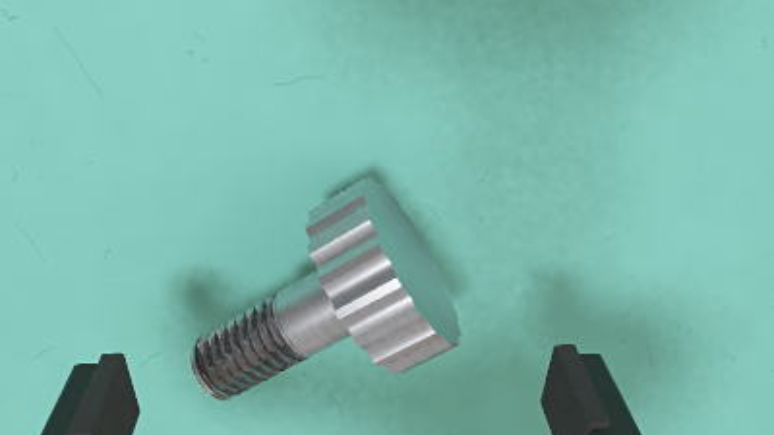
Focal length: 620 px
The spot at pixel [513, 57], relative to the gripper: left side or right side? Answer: right
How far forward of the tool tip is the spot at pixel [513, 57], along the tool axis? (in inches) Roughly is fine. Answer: 2 inches
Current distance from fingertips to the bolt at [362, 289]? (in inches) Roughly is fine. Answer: 1 inch
